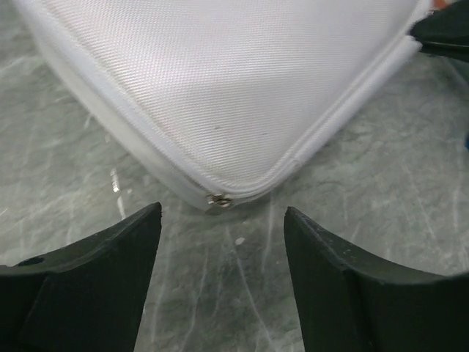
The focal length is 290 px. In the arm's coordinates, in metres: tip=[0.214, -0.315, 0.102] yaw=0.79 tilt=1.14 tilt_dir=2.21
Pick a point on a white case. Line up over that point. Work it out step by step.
White case: at (222, 92)
Where the gripper would land: (191, 223)
Gap right in the image ≈ -0.004 m
Gap up in the image ≈ 0.064 m
Image right, in the arm's axes = (cos(yaw), sin(yaw)) = (cos(0.79), sin(0.79)) = (0.704, 0.710)
Image up, in the arm's axes = (-sin(yaw), cos(yaw)) = (-0.710, 0.704)
Move = gap right × image right + gap up × image up = -0.004 × (0.704, 0.710) + 0.064 × (-0.710, 0.704) = (-0.048, 0.042) m
Target = tip + move = (0.214, -0.315) + (-0.048, 0.042) = (0.166, -0.273) m
Distance to move = √((-0.048)² + 0.042²) = 0.064 m
Already lined up (within 0.02 m)? 0.064 ≥ 0.02, so no
